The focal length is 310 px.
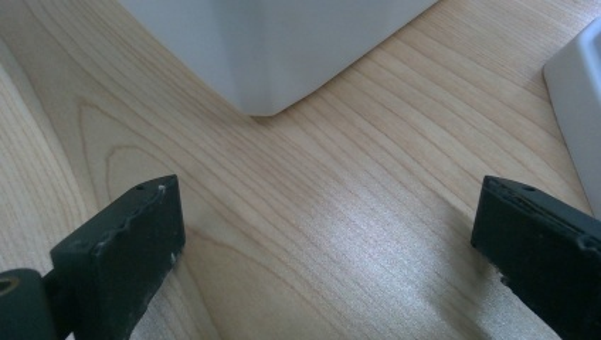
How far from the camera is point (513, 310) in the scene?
0.290 feet

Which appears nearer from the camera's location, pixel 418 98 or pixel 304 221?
pixel 304 221

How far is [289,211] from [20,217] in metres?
0.091

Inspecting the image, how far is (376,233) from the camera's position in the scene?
0.325 feet

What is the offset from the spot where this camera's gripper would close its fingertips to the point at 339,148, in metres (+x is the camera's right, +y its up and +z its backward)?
(0.006, 0.014, -0.001)

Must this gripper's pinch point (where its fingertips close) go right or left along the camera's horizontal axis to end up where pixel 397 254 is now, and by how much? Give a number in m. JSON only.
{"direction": "right", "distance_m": 0.022}

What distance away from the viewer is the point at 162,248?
0.074 meters

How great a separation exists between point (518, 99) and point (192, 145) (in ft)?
0.424

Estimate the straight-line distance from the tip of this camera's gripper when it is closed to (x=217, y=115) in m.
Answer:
0.050

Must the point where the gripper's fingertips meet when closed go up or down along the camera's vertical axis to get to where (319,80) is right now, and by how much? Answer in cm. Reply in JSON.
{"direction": "up", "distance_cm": 3.7}

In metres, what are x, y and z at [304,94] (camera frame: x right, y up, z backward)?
(0.001, 0.026, -0.106)

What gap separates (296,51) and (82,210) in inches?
3.47

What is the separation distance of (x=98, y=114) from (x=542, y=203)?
147 millimetres

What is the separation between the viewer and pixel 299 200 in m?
0.104

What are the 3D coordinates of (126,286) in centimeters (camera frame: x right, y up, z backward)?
(-3.5, -2.4, -6.1)

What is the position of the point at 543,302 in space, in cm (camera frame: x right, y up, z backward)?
(5.2, -2.8, -6.5)

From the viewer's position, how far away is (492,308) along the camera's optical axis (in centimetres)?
8.9

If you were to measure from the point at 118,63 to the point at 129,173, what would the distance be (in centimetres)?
5.7

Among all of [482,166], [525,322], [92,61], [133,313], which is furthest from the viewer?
[92,61]

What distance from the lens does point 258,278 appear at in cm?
9.3

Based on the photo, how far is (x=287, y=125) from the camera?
11.8cm

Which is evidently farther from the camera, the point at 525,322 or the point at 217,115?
the point at 217,115

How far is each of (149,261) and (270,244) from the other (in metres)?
0.038

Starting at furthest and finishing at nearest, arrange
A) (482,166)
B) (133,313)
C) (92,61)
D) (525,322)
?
(92,61)
(482,166)
(525,322)
(133,313)

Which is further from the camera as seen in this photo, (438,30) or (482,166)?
(438,30)

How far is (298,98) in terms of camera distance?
10.8 cm

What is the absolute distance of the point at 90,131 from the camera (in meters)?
0.118
